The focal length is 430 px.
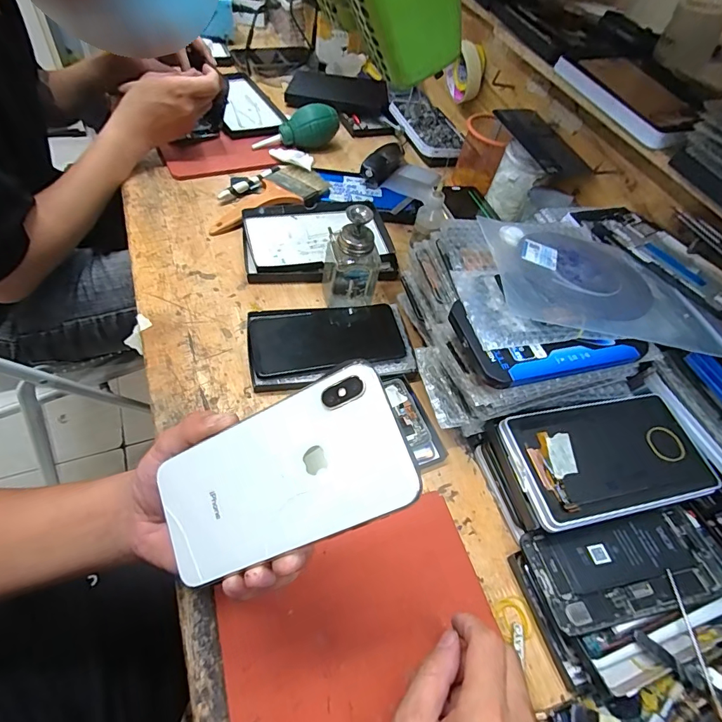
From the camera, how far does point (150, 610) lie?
450mm

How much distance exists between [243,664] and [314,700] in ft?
0.179

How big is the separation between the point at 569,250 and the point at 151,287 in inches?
17.34

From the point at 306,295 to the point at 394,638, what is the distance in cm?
36.3

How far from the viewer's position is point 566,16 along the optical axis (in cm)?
54.1

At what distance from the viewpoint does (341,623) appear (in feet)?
1.065

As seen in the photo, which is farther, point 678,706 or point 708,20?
point 708,20

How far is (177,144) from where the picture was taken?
0.645m

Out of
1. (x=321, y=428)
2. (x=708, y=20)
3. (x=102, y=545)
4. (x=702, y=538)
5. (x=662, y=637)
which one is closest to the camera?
(x=321, y=428)

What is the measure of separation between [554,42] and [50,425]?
4.145 feet

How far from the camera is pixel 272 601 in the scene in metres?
0.326

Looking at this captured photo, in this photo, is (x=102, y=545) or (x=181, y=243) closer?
(x=102, y=545)

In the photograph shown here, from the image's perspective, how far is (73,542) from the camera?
0.948ft

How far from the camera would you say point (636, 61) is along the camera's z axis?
0.511m

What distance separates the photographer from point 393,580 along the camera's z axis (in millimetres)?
346

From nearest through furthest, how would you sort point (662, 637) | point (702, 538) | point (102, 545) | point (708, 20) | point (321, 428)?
point (321, 428), point (102, 545), point (662, 637), point (702, 538), point (708, 20)

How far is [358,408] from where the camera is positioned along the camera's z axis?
0.204m

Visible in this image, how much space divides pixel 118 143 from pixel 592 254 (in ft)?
1.893

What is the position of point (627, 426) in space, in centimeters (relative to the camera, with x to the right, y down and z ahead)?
(25.2, 6.2, 40.9)

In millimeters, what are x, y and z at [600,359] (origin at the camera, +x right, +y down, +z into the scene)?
(199, -1, 358)

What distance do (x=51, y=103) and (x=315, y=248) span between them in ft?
1.857

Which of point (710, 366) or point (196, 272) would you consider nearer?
point (710, 366)

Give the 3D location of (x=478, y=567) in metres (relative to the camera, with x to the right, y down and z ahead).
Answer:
(0.100, 0.177, 0.370)
